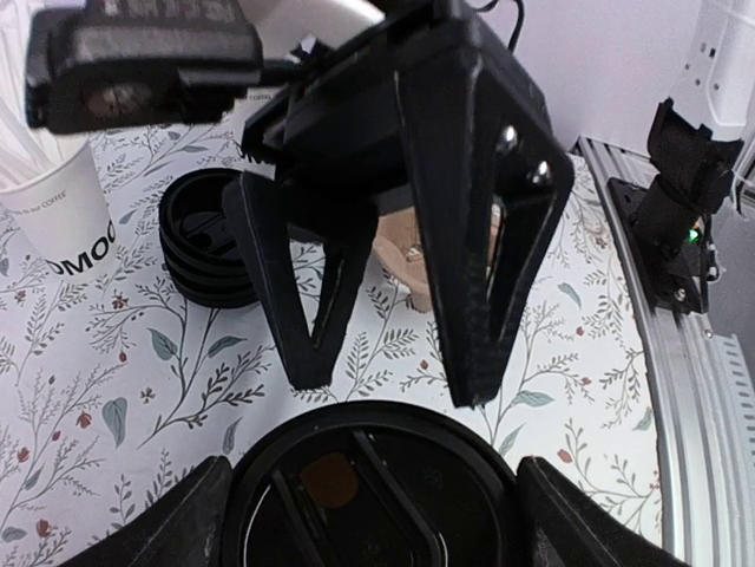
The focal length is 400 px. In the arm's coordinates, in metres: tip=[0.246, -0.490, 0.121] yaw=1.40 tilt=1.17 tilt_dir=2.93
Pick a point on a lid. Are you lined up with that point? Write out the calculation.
Lid: at (362, 483)
Where the gripper would land if it went straight down: (375, 481)
Offset right in the picture ≈ -0.004 m
Offset up in the picture ≈ -0.001 m
Picture right, in the arm's axes = (cos(yaw), sin(yaw)) = (cos(1.40), sin(1.40)) = (0.170, 0.985)
Picture up, in the arm's axes = (-sin(yaw), cos(yaw)) = (-0.985, 0.170)
Move = offset right × picture right + offset up × picture up = -0.004 × (0.170, 0.985) + (-0.001) × (-0.985, 0.170) = (0.000, -0.004) m
Goal = tip + move = (0.246, -0.490) + (0.000, -0.004) = (0.246, -0.494) m
Length of the move = √(0.000² + (-0.004)²) = 0.004 m
Lined up (within 0.02 m)? 0.004 < 0.02, so yes
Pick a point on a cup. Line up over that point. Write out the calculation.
Cup: at (59, 207)
Where the gripper would land if it went straight down: (375, 481)
Offset right in the picture ≈ -0.213 m
Offset up in the picture ≈ 0.155 m
Picture right, in the arm's axes = (cos(yaw), sin(yaw)) = (cos(1.40), sin(1.40)) = (0.170, 0.985)
Picture up, in the arm's axes = (-sin(yaw), cos(yaw)) = (-0.985, 0.170)
Move = offset right × picture right + offset up × picture up = -0.213 × (0.170, 0.985) + 0.155 × (-0.985, 0.170) = (-0.189, -0.183) m
Goal = tip + move = (0.246, -0.490) + (-0.189, -0.183) = (0.057, -0.673) m
Length of the move = √((-0.189)² + (-0.183)²) = 0.263 m
Lined up to begin with (within 0.02 m)? 0.263 ≥ 0.02, so no
